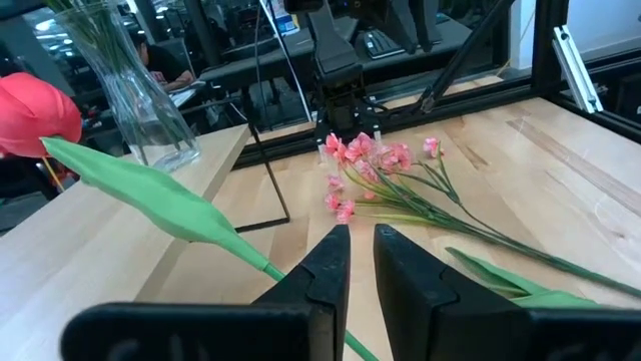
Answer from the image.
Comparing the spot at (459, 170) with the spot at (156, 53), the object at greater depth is the spot at (156, 53).
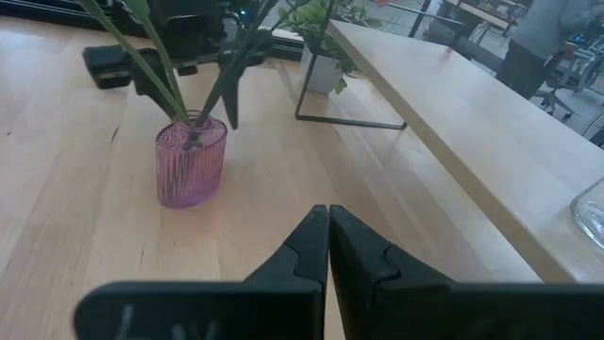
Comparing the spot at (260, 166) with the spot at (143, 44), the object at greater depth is the spot at (143, 44).
